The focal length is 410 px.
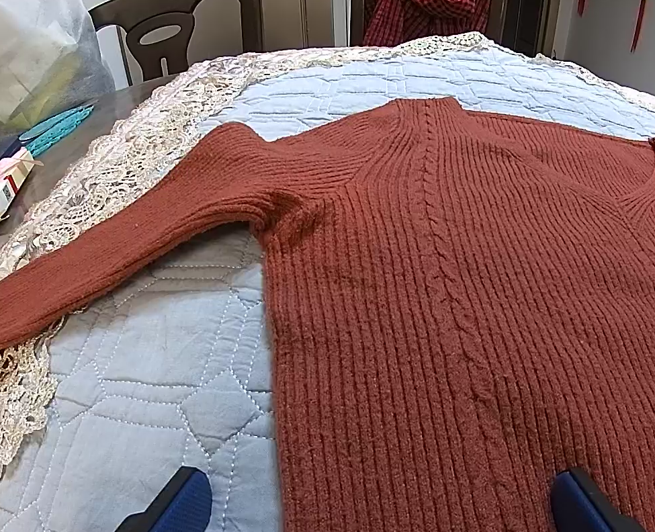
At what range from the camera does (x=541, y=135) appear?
264 millimetres

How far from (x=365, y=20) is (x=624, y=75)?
6.772 feet

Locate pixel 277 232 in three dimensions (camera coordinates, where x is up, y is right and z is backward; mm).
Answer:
(14, -21, -174)

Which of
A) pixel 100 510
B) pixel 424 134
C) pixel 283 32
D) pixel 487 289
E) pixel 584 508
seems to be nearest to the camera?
pixel 584 508

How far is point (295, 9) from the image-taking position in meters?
0.928

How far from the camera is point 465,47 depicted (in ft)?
1.564

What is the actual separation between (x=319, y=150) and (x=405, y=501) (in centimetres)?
18.9

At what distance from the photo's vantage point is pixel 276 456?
0.347 ft

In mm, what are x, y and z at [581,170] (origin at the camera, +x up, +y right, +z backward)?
(70, 158, -226)

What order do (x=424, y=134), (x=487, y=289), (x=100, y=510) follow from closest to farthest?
(x=100, y=510) < (x=487, y=289) < (x=424, y=134)

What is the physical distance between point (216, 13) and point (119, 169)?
1.933ft

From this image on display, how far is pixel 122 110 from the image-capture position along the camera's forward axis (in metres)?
0.467

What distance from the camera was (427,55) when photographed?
47.5cm

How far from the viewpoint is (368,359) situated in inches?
4.92

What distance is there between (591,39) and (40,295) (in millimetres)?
3340

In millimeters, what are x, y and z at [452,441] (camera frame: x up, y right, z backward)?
(-47, 34, -101)

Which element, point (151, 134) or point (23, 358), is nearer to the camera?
point (23, 358)

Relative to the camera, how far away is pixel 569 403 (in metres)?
0.105

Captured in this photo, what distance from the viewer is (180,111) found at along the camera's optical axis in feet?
1.237

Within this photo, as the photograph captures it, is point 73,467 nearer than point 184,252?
Yes

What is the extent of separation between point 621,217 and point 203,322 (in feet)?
0.703

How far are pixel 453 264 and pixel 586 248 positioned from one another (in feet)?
0.226

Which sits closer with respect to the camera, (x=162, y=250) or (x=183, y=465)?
(x=183, y=465)
